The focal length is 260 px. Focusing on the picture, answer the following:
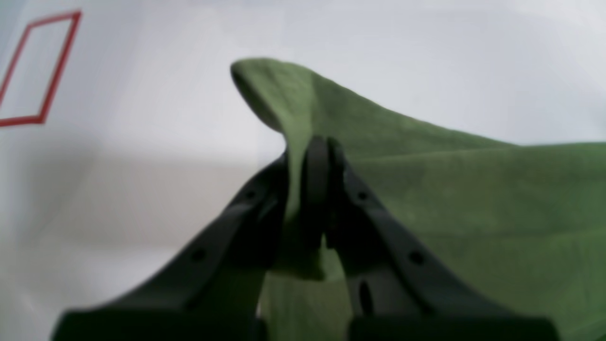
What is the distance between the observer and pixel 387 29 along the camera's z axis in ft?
0.960

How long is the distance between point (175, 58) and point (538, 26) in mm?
400

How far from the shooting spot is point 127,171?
0.232 meters

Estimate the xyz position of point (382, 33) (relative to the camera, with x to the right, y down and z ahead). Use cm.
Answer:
(8.4, -15.9, 29.1)

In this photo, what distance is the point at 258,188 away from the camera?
0.089 metres

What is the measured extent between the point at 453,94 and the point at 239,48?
23.1 centimetres

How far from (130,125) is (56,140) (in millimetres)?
73

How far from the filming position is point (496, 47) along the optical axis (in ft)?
0.905

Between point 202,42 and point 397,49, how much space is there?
0.216 metres

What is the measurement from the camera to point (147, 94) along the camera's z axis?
26.3 centimetres

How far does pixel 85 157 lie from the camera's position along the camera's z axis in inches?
9.30

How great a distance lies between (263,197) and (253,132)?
0.173m

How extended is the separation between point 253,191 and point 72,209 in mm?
228

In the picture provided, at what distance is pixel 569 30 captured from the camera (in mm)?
273

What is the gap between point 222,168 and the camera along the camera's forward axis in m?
0.234

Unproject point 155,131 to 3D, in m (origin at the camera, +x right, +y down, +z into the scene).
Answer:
(-0.147, -0.040, 0.247)

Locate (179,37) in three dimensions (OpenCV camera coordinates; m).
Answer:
(-0.145, -0.153, 0.287)

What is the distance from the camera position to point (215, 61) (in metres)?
0.275
